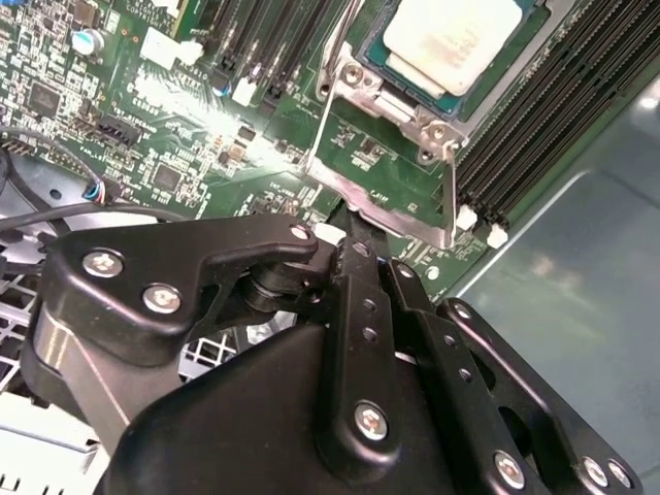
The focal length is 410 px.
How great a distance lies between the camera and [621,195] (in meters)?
0.168

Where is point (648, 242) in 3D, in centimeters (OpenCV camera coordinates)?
(11.8, -0.1, 15.0)

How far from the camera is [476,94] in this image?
175 millimetres

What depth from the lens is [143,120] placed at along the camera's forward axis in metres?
0.181

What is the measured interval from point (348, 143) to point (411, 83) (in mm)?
38

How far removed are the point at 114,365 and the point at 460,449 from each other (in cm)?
5.9

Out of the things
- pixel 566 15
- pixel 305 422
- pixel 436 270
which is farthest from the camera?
pixel 436 270

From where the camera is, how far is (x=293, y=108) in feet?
0.589

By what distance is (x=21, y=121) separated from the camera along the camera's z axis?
0.179m

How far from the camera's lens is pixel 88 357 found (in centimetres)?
6.5

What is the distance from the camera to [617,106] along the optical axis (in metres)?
0.182

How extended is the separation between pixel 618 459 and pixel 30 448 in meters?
0.212

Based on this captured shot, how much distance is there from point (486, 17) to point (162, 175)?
0.155m

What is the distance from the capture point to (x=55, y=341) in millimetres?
68

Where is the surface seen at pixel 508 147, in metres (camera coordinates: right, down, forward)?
(0.083, -0.045, 0.187)

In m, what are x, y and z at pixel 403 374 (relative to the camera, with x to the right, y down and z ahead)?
(0.016, 0.028, 0.087)

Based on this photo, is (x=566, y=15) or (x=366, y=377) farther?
(x=566, y=15)

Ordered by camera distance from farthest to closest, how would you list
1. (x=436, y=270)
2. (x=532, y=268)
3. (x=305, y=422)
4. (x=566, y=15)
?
(x=436, y=270), (x=532, y=268), (x=566, y=15), (x=305, y=422)

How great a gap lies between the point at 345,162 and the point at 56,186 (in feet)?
0.491

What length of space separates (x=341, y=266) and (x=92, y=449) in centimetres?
15.3

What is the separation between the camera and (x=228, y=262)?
0.298 feet

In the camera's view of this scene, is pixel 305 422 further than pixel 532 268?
No

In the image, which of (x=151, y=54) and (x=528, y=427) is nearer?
(x=528, y=427)
